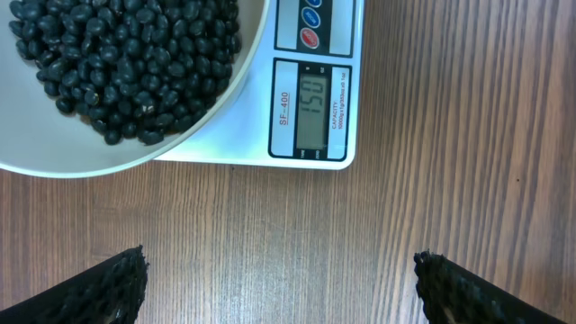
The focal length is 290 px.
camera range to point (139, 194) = 21.7 centimetres
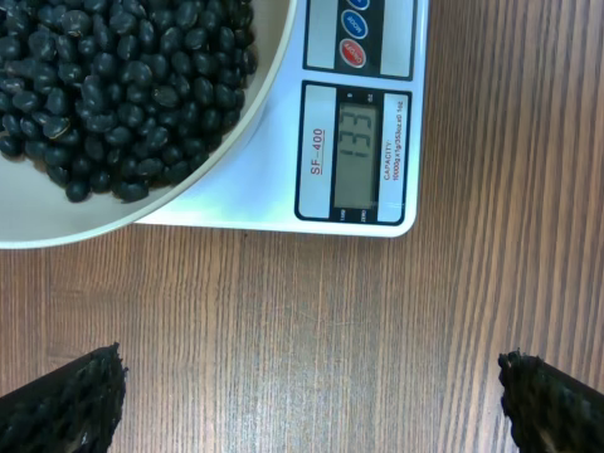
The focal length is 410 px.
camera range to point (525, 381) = 8.9 centimetres
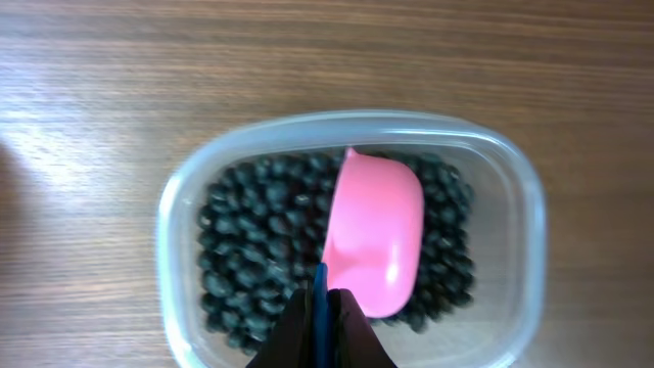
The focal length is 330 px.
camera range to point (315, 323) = 7.6 centimetres
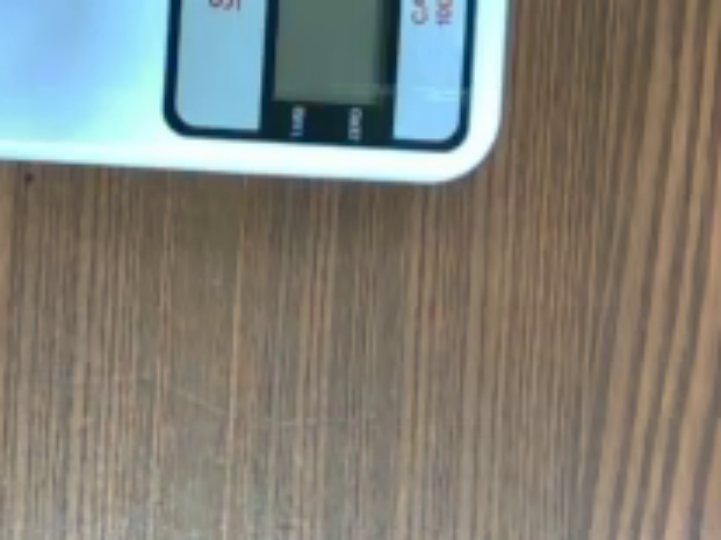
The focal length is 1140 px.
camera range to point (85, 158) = 19.4 centimetres
